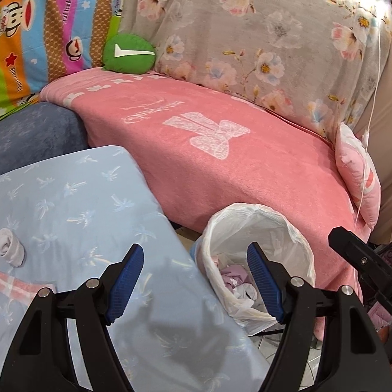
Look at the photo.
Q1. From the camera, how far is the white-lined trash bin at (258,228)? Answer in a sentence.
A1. From the lens, the white-lined trash bin at (258,228) is about 430 millimetres away.

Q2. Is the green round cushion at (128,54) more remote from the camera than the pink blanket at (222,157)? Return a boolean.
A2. true

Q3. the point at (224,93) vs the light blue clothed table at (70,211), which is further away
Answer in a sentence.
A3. From the camera's viewpoint, the farther of the point at (224,93) and the light blue clothed table at (70,211) is the point at (224,93).

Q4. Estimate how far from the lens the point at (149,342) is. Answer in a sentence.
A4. The distance between the lens and the point at (149,342) is 187 millimetres.

